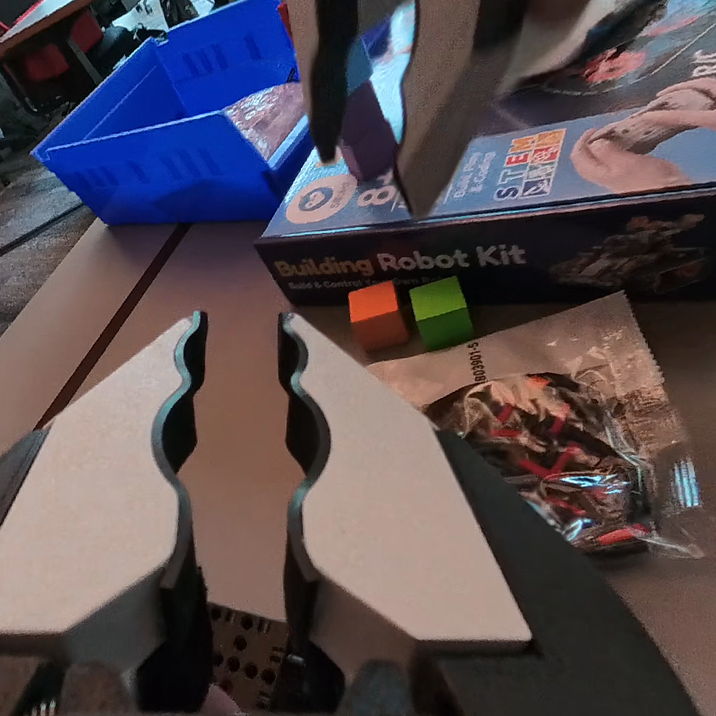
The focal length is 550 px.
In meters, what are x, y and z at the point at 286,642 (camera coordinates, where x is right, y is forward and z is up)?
(-0.029, 0.205, -0.109)

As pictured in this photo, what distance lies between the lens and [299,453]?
0.107 meters

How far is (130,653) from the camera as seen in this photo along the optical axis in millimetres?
64

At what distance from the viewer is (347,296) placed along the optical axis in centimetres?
32.4

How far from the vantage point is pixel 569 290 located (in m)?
0.295

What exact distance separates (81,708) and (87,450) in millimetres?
41

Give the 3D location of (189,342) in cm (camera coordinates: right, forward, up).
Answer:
(-3.8, 11.5, 0.3)

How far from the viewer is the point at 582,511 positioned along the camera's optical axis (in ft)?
0.743

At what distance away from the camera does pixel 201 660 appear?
20.3cm

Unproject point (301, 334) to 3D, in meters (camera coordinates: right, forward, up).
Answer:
(-0.014, 0.122, 0.005)

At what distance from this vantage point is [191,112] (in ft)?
2.129

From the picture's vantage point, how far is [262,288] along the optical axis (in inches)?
15.67

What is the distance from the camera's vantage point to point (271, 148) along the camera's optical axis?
0.467 meters
